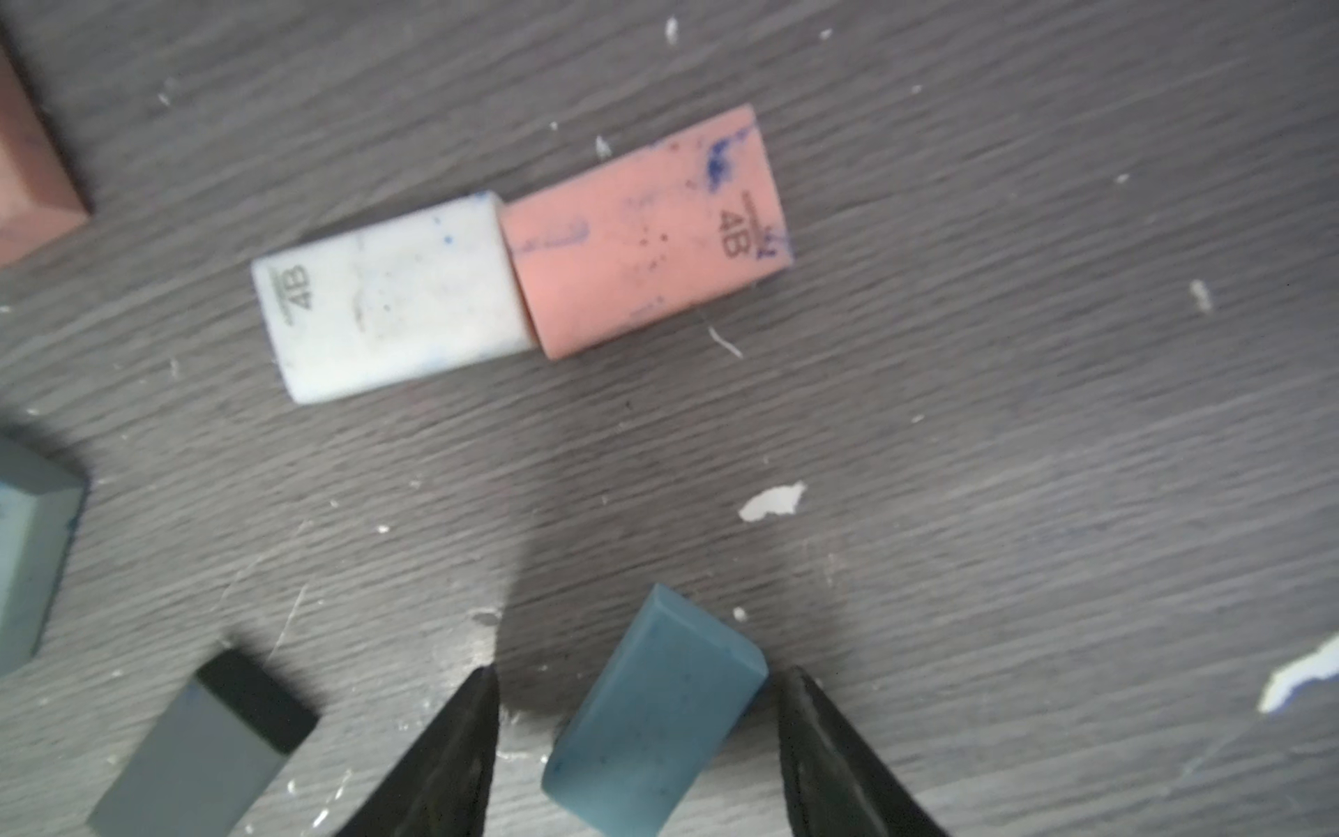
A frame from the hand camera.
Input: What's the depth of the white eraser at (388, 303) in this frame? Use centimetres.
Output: 7.9
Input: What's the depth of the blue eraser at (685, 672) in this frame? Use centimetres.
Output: 8.4
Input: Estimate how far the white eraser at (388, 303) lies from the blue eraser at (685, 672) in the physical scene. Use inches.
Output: 3.1
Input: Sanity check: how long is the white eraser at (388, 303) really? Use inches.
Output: 1.7
